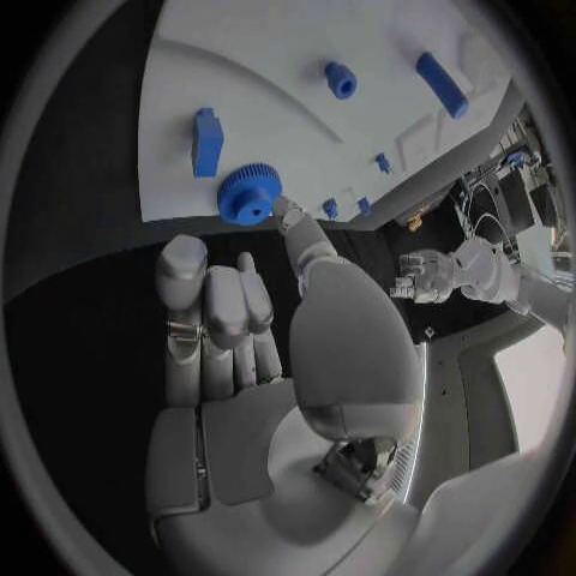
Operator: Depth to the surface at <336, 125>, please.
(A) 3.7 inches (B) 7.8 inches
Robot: A
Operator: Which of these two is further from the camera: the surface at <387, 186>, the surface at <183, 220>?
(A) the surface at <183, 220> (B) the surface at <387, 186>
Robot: B
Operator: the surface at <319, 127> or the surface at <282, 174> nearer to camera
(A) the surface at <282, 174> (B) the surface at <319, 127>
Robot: B
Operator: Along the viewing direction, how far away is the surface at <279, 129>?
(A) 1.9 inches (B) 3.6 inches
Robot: B
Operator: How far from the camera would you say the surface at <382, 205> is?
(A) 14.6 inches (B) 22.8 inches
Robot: A
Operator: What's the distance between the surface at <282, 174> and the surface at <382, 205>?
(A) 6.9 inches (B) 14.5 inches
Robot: B
